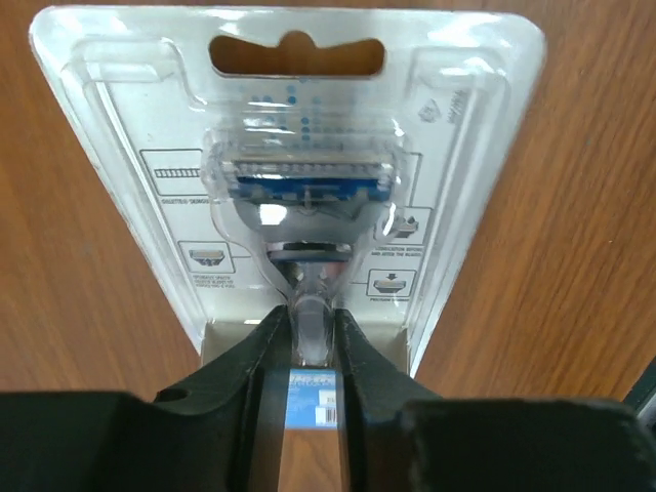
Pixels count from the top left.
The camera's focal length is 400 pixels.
<question>Of the spot at column 199, row 104 and the spot at column 45, row 235, which lies nearer to the camera?</question>
<answer>The spot at column 199, row 104.</answer>
<question>How far back from the lens is the spot at column 578, row 200?</question>
<answer>16.0cm.</answer>
<question>Tell me if the spot at column 618, row 230 is farther away than the spot at column 249, row 142.</question>
<answer>Yes.</answer>
